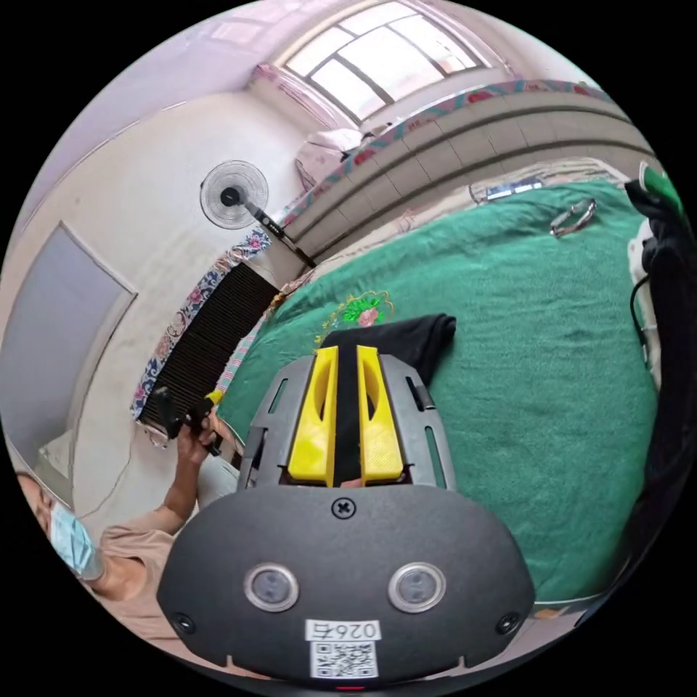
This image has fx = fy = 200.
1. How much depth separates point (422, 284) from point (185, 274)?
About 81 centimeters
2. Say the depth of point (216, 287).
About 135 centimeters
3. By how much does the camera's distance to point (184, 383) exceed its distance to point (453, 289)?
About 76 centimeters
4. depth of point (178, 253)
About 123 centimeters
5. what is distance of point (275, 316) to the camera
About 123 centimeters
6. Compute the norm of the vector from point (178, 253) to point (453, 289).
About 199 centimeters
